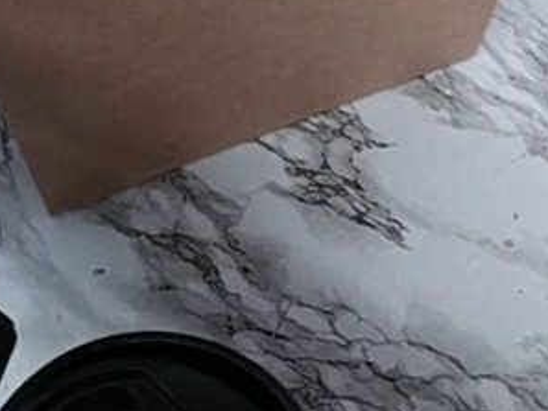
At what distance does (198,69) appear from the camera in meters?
0.266

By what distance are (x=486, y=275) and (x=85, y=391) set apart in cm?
22.0

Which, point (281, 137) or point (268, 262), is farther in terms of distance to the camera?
point (281, 137)

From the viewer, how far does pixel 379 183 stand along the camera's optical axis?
0.317 meters

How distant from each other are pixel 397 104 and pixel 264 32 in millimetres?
104

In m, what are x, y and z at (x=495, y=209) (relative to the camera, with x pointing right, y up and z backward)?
(0.115, -0.001, -0.317)

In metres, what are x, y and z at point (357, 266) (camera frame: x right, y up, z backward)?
(0.039, -0.028, -0.294)

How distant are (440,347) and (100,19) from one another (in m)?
0.199

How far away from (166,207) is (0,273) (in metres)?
0.085

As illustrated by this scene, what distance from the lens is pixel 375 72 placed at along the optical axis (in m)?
0.329

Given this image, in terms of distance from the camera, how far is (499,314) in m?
0.289

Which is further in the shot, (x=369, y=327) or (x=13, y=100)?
(x=369, y=327)

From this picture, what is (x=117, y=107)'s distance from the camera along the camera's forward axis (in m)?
0.258

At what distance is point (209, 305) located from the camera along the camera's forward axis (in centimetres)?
27.8

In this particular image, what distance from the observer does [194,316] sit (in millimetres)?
274

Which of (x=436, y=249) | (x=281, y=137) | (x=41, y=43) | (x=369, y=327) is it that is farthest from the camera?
(x=281, y=137)

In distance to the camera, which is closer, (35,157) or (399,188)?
(35,157)

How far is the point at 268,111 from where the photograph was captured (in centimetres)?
31.1

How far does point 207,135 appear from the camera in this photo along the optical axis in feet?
0.993

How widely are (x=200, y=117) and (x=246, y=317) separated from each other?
93 millimetres

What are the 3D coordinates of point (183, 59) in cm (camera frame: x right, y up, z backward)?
(-3.6, 6.0, -25.8)

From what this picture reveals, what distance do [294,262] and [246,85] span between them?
0.084 metres

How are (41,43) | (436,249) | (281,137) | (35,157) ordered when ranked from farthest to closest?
(281,137) > (436,249) > (35,157) > (41,43)
